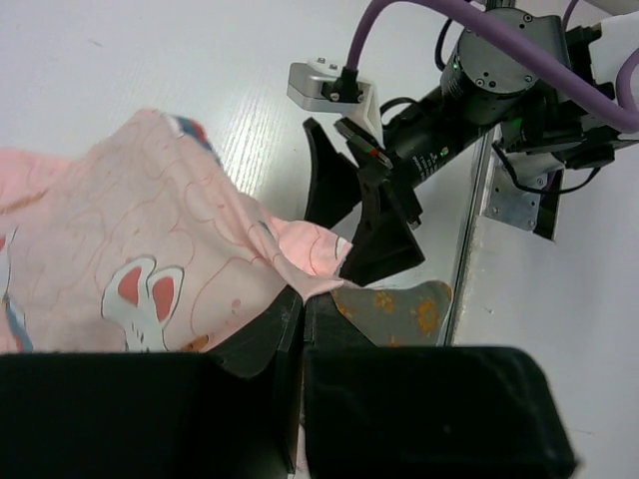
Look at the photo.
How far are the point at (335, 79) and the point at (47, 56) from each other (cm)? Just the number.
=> 35.7
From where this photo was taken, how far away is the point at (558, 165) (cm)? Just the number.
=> 48.8
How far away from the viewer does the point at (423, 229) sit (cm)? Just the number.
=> 49.8
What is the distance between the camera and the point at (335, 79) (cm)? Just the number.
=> 24.8
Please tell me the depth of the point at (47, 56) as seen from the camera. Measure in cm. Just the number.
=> 41.2
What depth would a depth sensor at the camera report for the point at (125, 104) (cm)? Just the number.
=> 42.6
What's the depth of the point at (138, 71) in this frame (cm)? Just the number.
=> 43.3
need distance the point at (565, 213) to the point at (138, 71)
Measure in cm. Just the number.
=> 59.1
